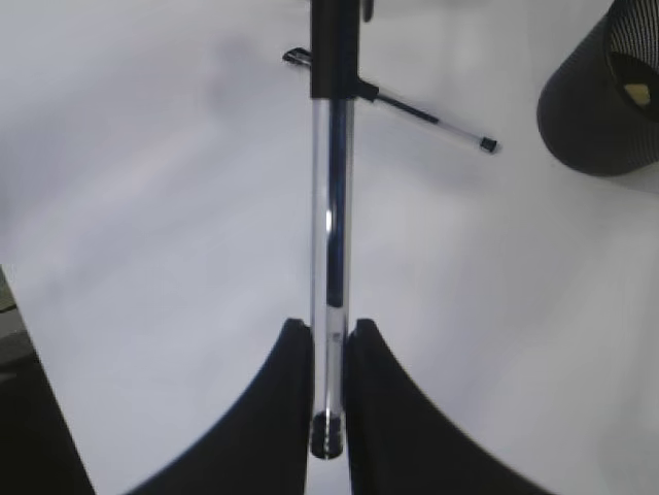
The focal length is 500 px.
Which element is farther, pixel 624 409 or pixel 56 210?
pixel 56 210

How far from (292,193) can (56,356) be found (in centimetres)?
19.5

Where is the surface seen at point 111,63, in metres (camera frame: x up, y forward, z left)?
(0.117, 0.363, 0.157)

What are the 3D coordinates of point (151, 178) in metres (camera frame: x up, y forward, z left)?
(0.034, 0.351, 0.124)

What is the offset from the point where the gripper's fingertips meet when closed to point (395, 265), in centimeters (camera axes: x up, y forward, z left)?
(0.1, 20.3, -4.3)

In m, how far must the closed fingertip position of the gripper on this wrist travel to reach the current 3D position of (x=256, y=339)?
0.220

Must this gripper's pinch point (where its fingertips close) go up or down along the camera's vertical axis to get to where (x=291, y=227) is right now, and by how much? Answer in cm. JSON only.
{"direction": "up", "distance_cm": 2.6}

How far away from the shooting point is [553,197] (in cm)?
31.7

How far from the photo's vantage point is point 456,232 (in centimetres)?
32.2

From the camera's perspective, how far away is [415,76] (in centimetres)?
33.5

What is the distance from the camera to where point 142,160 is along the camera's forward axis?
35.3 centimetres

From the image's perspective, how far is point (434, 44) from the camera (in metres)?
0.336

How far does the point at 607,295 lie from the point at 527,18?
0.182 m

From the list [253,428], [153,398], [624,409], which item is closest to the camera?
[253,428]

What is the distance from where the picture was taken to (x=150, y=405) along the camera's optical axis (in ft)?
1.098

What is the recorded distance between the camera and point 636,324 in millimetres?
304

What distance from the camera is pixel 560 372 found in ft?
1.004

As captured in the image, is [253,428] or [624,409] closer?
[253,428]

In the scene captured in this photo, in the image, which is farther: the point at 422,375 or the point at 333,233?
the point at 422,375

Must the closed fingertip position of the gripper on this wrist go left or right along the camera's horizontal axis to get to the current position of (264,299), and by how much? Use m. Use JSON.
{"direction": "left", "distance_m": 0.043}

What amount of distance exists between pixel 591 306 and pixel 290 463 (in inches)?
11.49

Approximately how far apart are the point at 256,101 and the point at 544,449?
284 millimetres

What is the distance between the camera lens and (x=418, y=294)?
0.321m

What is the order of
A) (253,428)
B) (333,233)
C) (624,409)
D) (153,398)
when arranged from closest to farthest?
(253,428)
(333,233)
(624,409)
(153,398)

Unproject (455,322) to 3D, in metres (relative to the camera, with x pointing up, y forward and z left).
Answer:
(-0.059, 0.316, -0.078)

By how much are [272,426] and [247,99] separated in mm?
301
